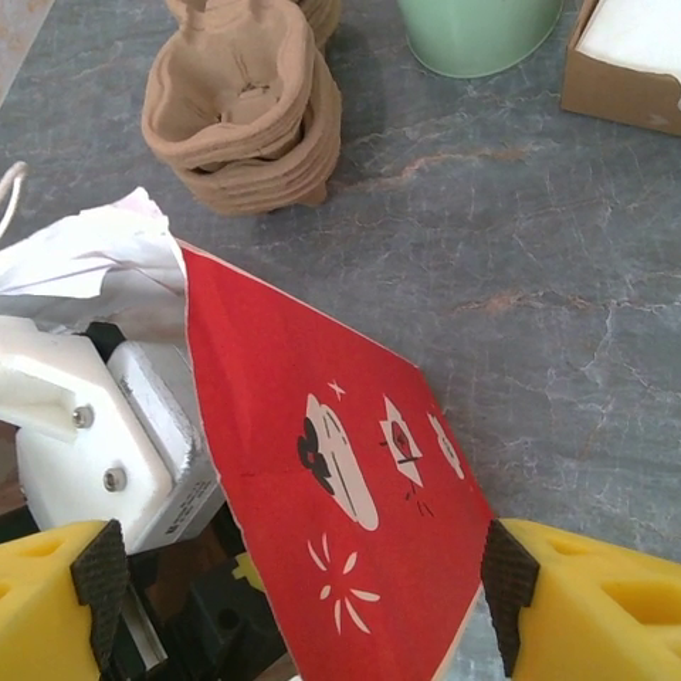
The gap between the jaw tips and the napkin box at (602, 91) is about 33 cm.
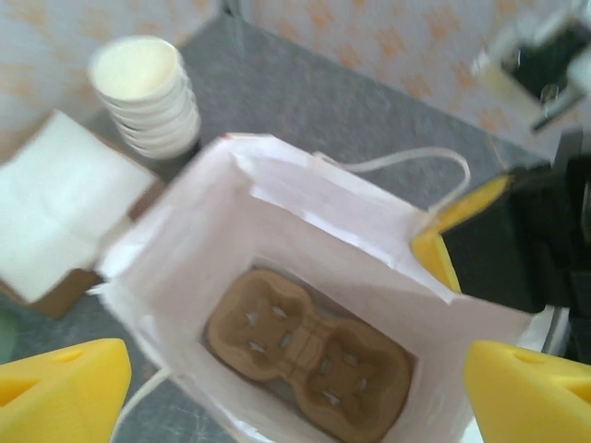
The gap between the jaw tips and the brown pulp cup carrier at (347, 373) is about 31 cm.
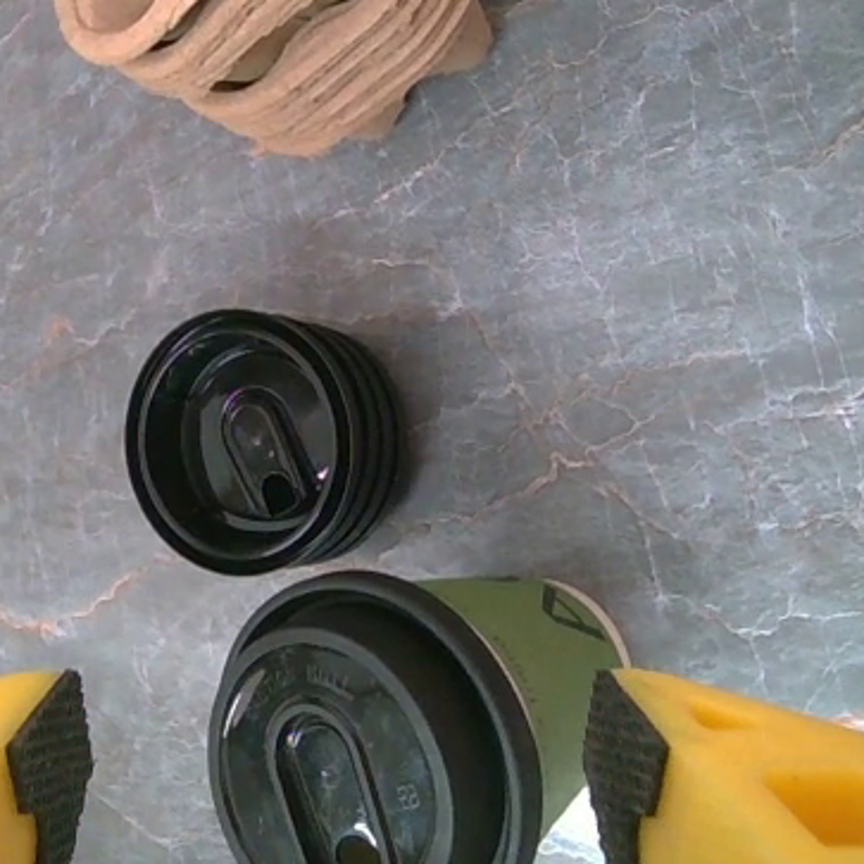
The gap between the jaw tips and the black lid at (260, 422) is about 24 cm.
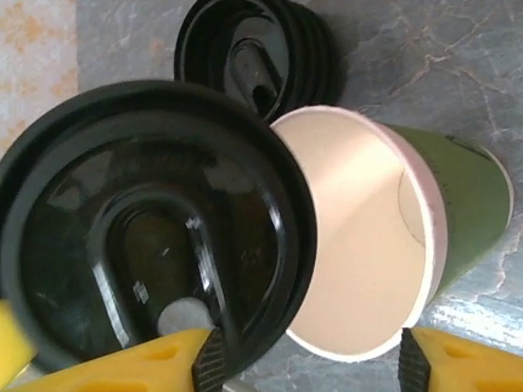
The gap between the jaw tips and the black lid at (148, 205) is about 5 cm.
